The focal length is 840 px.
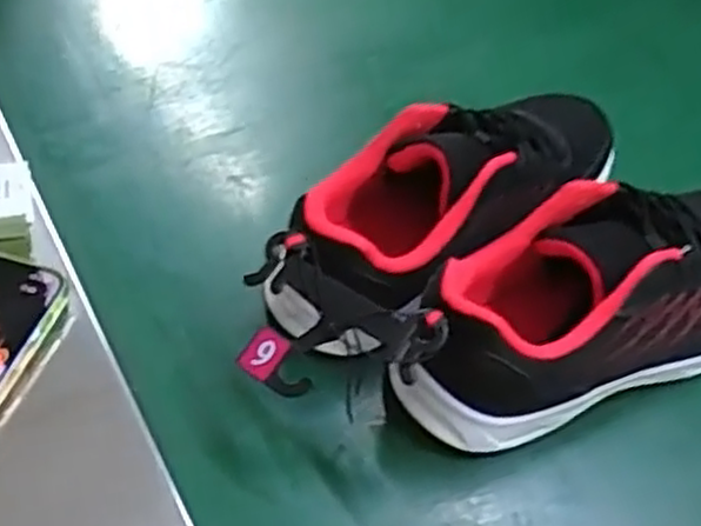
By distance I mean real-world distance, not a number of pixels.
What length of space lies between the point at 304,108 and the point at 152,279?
192 mm

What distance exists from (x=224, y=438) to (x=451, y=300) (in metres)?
0.139

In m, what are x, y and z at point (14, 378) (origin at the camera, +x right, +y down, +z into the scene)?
(-0.164, 0.056, 0.404)

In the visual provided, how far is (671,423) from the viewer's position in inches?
18.39

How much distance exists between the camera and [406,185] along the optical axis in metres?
0.521

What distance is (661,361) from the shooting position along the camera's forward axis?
0.462 meters

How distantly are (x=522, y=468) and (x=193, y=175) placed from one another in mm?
283

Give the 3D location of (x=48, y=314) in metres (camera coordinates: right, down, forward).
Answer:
(-0.155, 0.027, 0.427)

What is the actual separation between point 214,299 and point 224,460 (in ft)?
0.334

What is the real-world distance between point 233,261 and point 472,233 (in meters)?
0.145

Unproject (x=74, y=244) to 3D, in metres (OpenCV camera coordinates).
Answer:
(-0.170, -0.012, 0.510)

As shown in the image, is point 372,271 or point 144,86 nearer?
point 372,271

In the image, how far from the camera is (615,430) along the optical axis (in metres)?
0.464

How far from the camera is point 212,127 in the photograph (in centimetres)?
60.0

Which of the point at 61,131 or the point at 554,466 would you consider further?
the point at 61,131

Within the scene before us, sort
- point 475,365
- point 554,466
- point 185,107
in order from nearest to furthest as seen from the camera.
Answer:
point 475,365 < point 554,466 < point 185,107

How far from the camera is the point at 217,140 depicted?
59.0 centimetres

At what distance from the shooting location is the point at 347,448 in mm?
437

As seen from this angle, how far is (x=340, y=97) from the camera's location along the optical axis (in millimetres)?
624

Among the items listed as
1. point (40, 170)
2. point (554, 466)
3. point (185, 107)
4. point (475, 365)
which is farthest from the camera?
point (185, 107)

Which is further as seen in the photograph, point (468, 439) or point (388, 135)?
point (388, 135)

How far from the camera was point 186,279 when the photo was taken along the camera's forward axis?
0.500 m

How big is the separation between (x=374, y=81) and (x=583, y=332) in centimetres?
29.9
